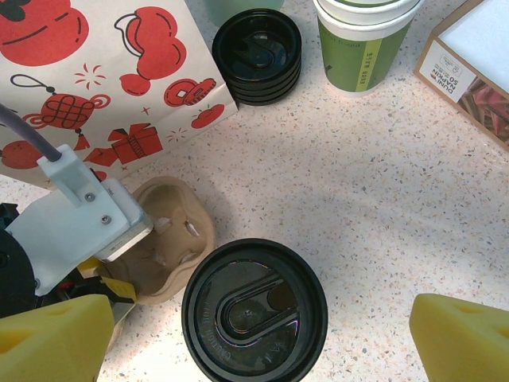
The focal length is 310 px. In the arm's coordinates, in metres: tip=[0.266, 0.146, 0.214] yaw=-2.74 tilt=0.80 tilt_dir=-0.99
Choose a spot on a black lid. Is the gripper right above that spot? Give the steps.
Black lid: pixel (255, 305)
Spot straight below the gripper: (288, 304)
Gap right in the image: about -0.019 m
Gap up in the image: about -0.001 m
Image right, in the arm's axes = (cos(yaw), sin(yaw)) = (cos(-2.74), sin(-2.74)) = (-0.920, -0.391)
Image up, in the arm's axes = (-sin(yaw), cos(yaw)) = (0.391, -0.920)
Move = gap right * image right + gap up * image up = -0.019 * (-0.920, -0.391) + (-0.001) * (0.391, -0.920) = (0.017, 0.008) m
New position = tip + move = (0.266, 0.146) + (0.017, 0.008) = (0.283, 0.154) m
Distance to move = sqrt(0.017^2 + 0.008^2) = 0.019 m
Lined up (within 0.02 m)? 0.019 < 0.02, so yes
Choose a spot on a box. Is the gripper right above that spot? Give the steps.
Box: pixel (464, 63)
Spot straight below the gripper: (288, 304)
Gap right in the image: about 0.152 m
Gap up in the image: about 0.190 m
Image right, in the arm's axes = (cos(yaw), sin(yaw)) = (cos(-2.74), sin(-2.74)) = (-0.920, -0.391)
Image up, in the arm's axes = (-sin(yaw), cos(yaw)) = (0.391, -0.920)
Move = gap right * image right + gap up * image up = 0.152 * (-0.920, -0.391) + 0.190 * (0.391, -0.920) = (-0.066, -0.234) m
New position = tip + move = (0.266, 0.146) + (-0.066, -0.234) = (0.200, -0.088) m
Distance to move = sqrt((-0.066)^2 + (-0.234)^2) = 0.243 m
Lined up (within 0.02 m)? 0.243 >= 0.02, so no
